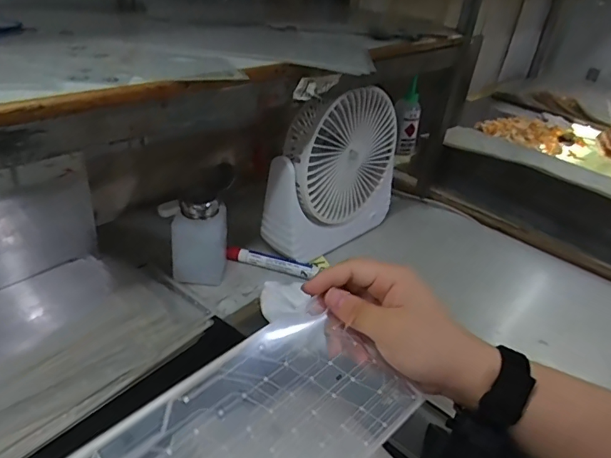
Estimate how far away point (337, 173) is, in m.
0.527
